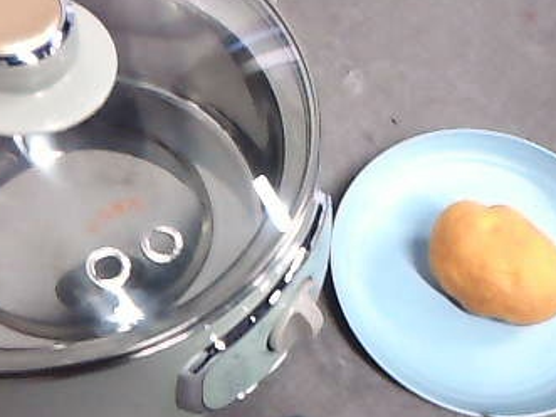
Where along the depth axis is the spot at pixel column 405, row 411, counting from the camera?

about 17.0 inches

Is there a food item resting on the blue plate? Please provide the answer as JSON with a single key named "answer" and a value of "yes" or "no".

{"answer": "yes"}

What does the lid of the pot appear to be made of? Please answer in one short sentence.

The lid appears to be made of transparent glass with a metal rim.

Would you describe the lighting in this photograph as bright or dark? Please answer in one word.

Bright

